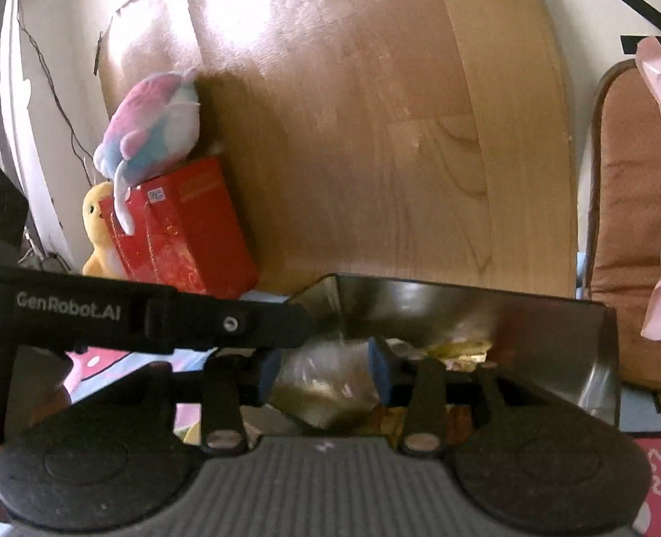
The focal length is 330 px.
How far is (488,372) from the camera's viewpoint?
8.3 cm

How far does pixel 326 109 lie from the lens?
320 millimetres

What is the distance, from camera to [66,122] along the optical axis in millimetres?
550

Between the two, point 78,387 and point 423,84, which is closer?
point 423,84

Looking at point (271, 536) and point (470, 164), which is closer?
point (271, 536)

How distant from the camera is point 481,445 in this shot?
0.172ft

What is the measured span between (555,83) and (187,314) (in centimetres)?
29.9

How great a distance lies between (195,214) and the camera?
0.38 m

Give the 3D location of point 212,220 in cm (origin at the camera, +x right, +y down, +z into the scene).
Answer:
(-15.0, -6.1, 40.9)

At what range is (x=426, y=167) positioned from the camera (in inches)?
11.91

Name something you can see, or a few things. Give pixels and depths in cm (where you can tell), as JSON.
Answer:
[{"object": "clear snack packet", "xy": [327, 389]}, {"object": "black bin", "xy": [552, 335], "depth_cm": 15.8}]

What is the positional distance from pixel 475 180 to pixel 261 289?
317 millimetres

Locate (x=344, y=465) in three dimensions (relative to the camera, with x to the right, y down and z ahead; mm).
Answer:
(3, 34, 51)

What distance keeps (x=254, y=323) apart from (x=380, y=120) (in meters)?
0.26

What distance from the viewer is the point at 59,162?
558mm

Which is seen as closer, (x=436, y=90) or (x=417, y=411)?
(x=417, y=411)

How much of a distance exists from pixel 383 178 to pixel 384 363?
262mm

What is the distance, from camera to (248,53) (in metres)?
0.33
